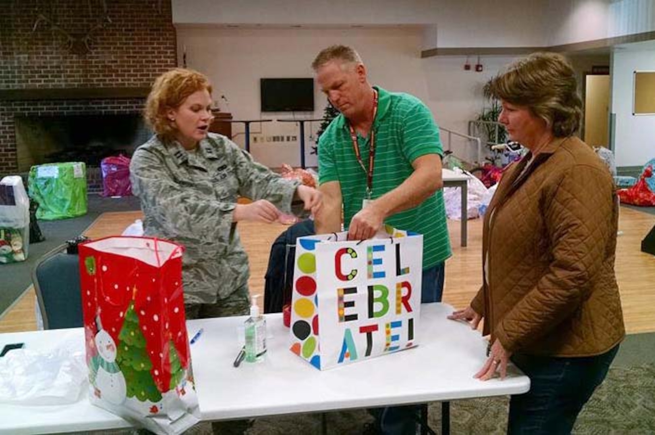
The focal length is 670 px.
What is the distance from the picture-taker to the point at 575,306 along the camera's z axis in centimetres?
150

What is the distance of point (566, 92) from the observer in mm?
1510

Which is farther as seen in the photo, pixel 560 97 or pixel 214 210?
pixel 214 210

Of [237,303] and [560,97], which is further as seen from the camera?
[237,303]

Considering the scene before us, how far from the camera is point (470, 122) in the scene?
40.4 feet

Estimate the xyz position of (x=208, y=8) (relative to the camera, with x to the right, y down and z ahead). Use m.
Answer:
(-1.85, -3.24, 10.32)

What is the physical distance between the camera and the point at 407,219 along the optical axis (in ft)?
7.04

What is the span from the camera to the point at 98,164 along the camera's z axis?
1012 centimetres

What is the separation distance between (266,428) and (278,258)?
0.72 metres

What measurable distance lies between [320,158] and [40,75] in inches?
355

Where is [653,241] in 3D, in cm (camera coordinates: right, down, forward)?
(280, 21, 571)

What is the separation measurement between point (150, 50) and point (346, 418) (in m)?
8.60

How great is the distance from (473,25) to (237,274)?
10.1m

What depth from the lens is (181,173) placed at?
208 centimetres

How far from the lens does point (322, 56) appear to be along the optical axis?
2.05 meters

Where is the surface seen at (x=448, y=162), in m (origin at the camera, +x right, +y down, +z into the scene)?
(1.56, -0.71, 8.54)

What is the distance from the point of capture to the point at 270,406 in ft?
4.92

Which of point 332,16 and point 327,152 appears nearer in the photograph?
point 327,152

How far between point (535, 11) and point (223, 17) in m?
5.38

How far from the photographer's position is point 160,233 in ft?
6.80

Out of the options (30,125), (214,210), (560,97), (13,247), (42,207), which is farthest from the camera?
(30,125)

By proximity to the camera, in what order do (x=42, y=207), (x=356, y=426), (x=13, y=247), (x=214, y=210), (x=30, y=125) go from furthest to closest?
(x=30, y=125) → (x=42, y=207) → (x=13, y=247) → (x=356, y=426) → (x=214, y=210)

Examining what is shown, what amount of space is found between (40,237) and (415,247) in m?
5.81
